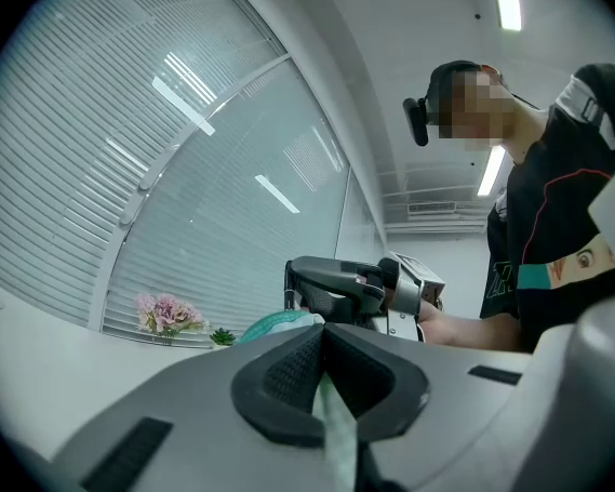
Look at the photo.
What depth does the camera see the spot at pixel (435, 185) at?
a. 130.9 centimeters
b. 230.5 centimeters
b. 230.5 centimeters

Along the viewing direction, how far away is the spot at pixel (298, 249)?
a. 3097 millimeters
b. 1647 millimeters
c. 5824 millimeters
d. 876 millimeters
d. 876 millimeters

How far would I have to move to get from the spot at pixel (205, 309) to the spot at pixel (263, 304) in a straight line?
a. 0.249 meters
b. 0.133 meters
a. 0.249 meters

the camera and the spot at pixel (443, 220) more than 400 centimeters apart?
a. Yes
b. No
b. No

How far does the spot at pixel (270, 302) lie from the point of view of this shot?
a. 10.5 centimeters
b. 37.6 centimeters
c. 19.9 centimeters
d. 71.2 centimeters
d. 71.2 centimeters

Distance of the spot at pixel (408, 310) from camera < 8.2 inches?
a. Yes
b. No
a. Yes

